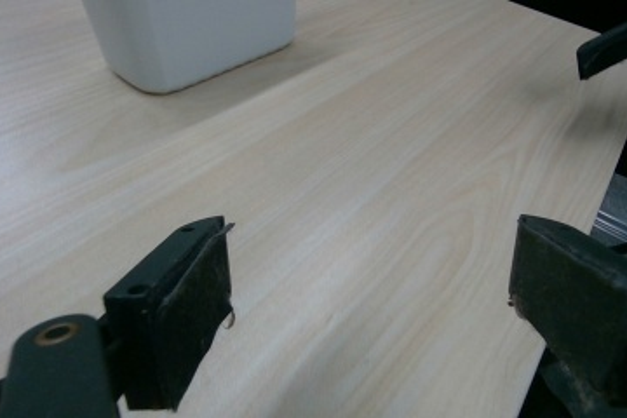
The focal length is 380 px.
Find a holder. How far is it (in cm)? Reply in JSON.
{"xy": [188, 40], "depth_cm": 24.2}
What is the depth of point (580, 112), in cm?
32.1
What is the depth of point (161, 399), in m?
0.07
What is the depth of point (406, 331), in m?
0.17
